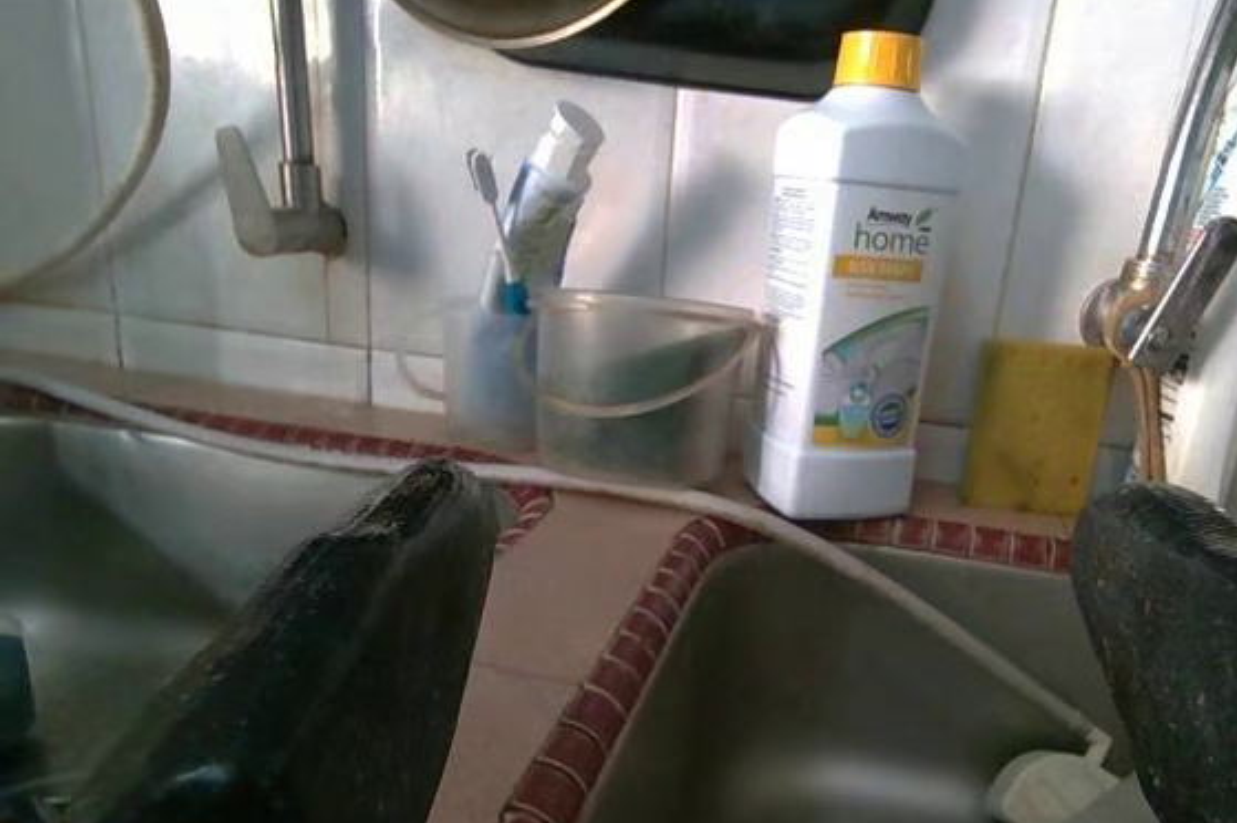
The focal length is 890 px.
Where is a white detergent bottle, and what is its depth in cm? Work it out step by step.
Position in the image: (868, 164)
Opposite edges: (833, 516), (881, 32)
Apparent size = sqrt((881 - 833)^2 + (516 - 32)^2) = 486 px
True size: about 22.7 cm
Distance from the camera = focal length * true size / apparent size = 890 * 22.7 / 486 = 41.6 cm
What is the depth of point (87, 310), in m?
0.605
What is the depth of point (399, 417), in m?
0.560
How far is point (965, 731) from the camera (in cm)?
46.0
